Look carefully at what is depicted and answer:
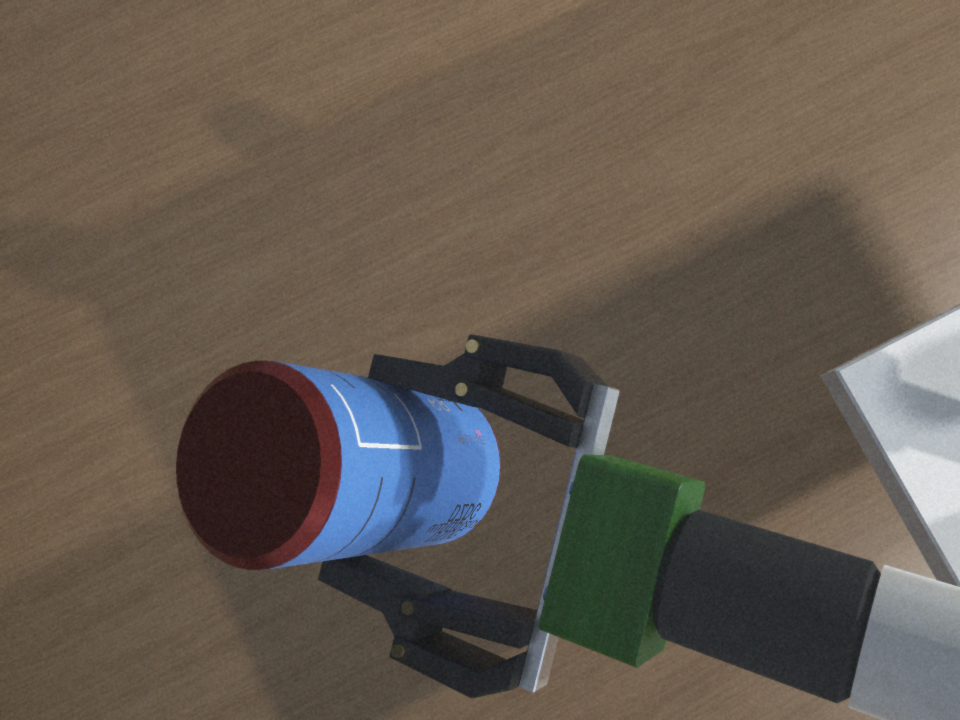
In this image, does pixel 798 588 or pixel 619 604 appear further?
pixel 619 604

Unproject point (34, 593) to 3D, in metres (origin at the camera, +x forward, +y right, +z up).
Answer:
(1.308, -0.648, -0.340)

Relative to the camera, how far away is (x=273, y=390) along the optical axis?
0.279 metres

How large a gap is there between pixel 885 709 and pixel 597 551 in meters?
0.087

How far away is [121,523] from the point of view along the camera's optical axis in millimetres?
1325

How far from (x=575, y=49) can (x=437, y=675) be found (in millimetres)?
1313

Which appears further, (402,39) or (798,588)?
(402,39)

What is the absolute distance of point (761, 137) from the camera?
1429 mm

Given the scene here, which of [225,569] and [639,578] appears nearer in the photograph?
[639,578]

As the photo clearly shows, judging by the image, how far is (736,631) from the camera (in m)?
0.251

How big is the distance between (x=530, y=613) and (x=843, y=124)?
1345mm

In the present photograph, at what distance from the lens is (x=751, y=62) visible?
1449 mm

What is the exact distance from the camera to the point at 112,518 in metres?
1.326

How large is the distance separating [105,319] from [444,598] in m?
1.210

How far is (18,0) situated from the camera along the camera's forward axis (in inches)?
57.25

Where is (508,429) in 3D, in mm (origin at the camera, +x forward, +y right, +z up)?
(1353, 43, -105)

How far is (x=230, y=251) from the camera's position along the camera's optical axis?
1392 millimetres
